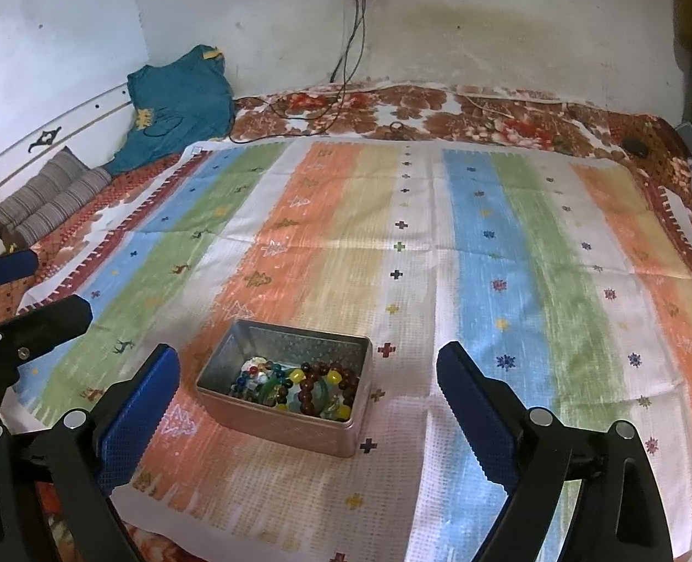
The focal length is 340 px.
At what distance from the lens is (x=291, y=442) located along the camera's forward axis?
0.909 ft

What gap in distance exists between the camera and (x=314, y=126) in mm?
880

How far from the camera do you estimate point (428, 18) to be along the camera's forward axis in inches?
30.65

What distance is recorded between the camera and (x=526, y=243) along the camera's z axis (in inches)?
18.62

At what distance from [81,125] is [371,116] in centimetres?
98.1

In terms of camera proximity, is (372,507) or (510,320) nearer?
(372,507)

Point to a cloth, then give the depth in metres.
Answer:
[480,240], 0.487 metres

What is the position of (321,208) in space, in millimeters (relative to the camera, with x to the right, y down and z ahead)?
(-42, -126, 581)

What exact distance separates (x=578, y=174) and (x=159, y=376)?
858 mm

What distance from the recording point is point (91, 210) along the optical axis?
2.217ft

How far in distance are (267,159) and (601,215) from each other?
2.453 feet

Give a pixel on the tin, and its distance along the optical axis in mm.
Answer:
[293, 427], 255 mm

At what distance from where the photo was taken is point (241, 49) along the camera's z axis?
971mm

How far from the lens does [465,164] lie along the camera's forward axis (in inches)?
26.58

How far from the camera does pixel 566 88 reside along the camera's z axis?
2.600ft

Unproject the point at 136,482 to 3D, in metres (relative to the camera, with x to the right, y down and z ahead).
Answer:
(-0.190, 0.196, 0.231)

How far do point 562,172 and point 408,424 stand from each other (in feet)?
2.244

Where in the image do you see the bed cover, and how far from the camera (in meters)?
(425, 110), 0.867 meters

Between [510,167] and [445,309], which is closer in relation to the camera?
[445,309]
